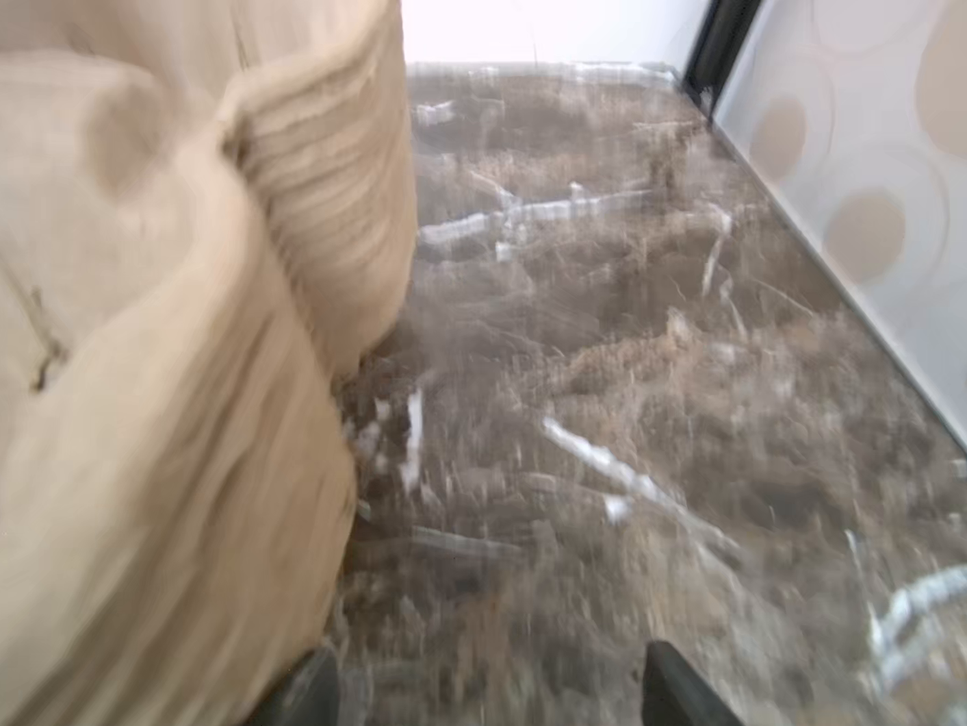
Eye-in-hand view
> What up/down adjustment of the end effector, in its own frame, centers it on the trays at (117, 357)?
Up 6.9cm.
> Camera-to-trays at (117, 357) range?
Approximately 5.5cm.
> what's the side-to-side gap from the fingers to the trays at (117, 357)
Left 4.5cm.
